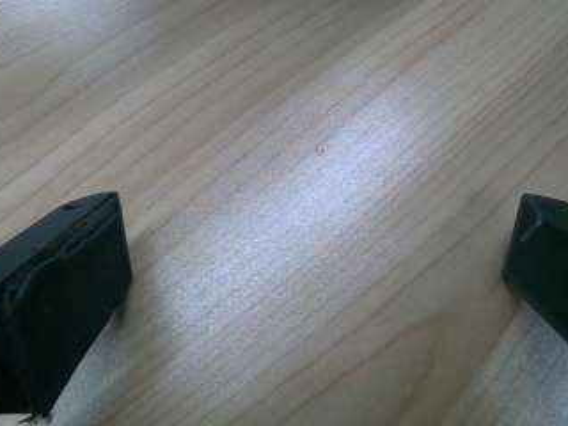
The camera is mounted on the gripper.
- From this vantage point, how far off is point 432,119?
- 11.5 cm
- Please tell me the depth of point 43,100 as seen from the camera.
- 11.8 cm
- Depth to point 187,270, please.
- 9.7 cm
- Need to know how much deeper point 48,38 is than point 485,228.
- 2.6 cm
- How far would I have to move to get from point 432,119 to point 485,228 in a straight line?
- 3.6 cm
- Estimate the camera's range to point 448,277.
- 9.6 cm
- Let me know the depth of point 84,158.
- 11.0 cm
